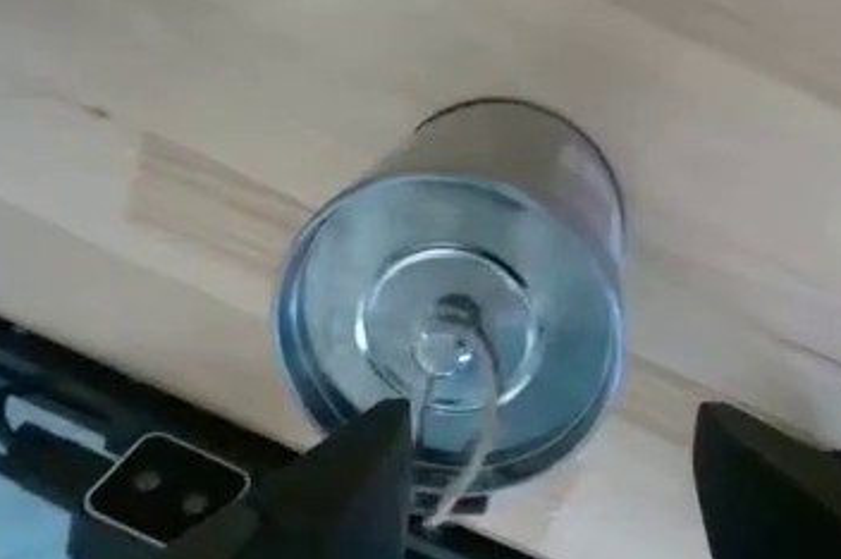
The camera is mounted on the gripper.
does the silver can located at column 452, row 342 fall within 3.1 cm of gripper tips No
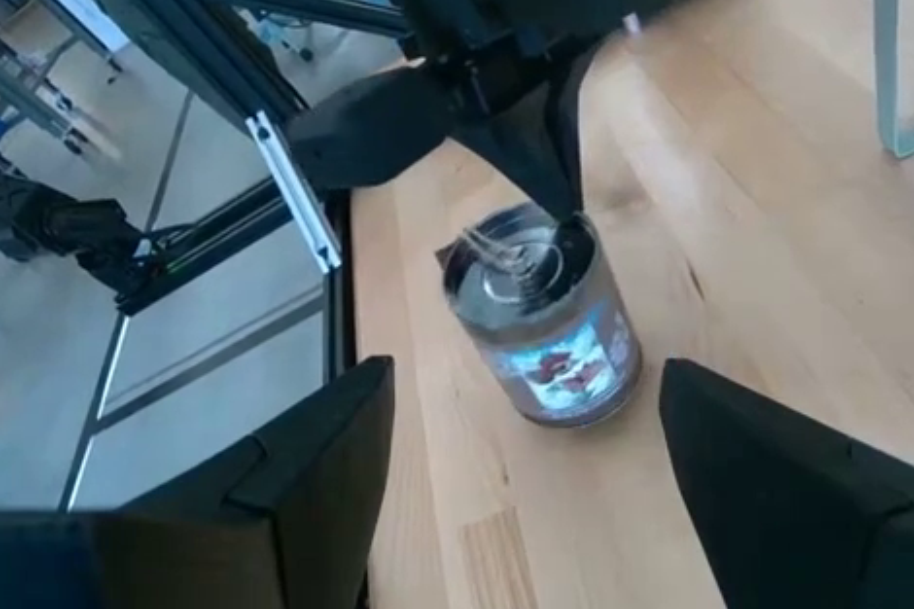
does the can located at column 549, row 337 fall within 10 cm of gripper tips No
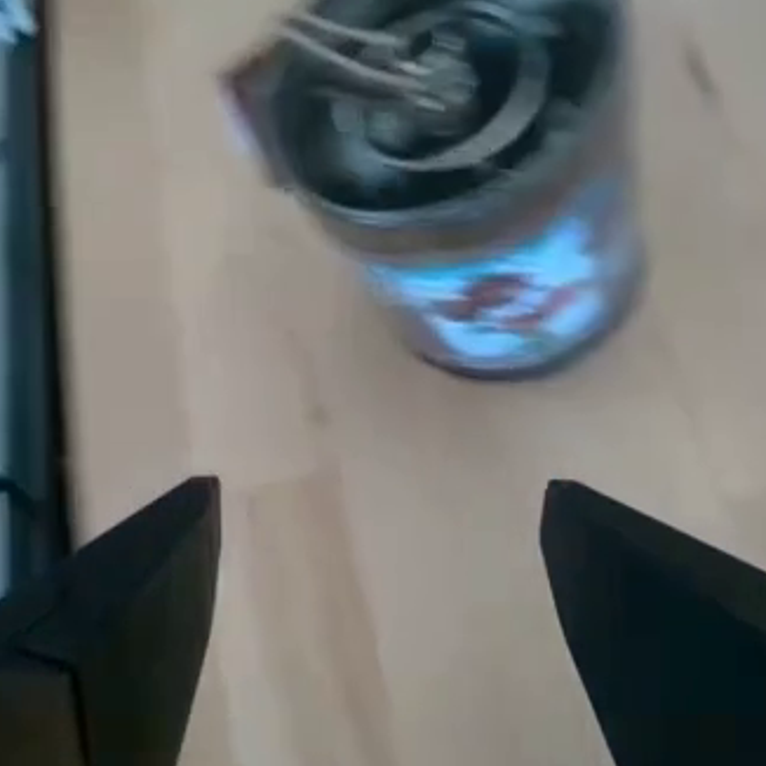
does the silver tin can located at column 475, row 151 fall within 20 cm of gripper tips Yes
